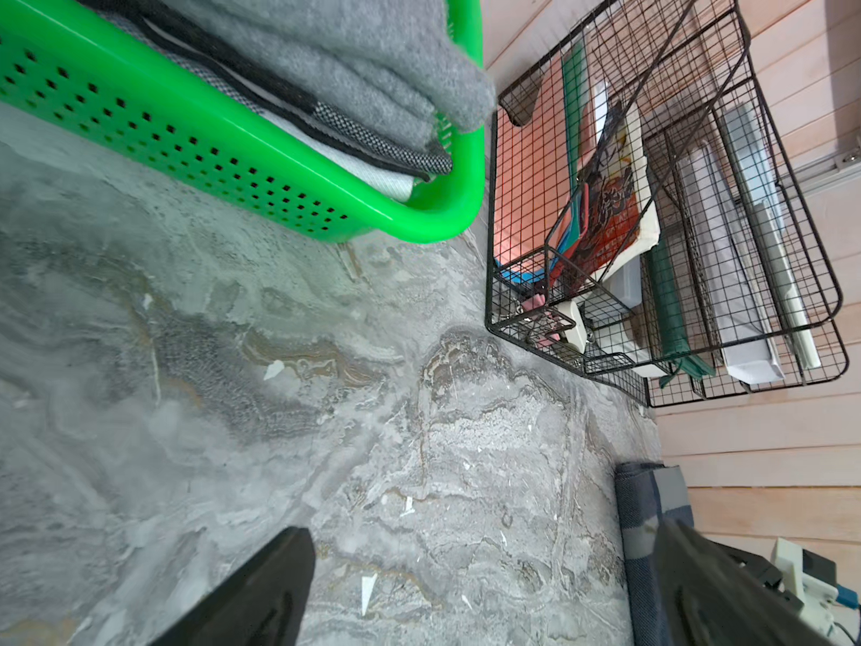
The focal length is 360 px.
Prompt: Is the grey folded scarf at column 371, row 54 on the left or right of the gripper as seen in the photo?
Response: left

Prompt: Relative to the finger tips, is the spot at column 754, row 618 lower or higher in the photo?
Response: lower

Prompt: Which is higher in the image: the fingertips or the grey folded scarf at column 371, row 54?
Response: the grey folded scarf at column 371, row 54

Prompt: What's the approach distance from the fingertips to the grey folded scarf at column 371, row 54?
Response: about 0.120m

